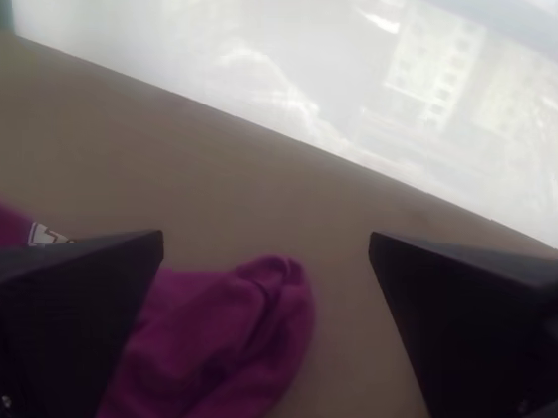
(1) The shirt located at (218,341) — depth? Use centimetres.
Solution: 19.4 centimetres
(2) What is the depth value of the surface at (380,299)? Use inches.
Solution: 10.2 inches
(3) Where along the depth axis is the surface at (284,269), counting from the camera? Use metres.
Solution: 0.245 metres
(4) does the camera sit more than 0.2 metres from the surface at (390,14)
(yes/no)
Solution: Yes
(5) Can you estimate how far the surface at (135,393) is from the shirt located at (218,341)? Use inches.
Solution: 2.4 inches
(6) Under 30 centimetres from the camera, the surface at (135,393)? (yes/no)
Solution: Yes
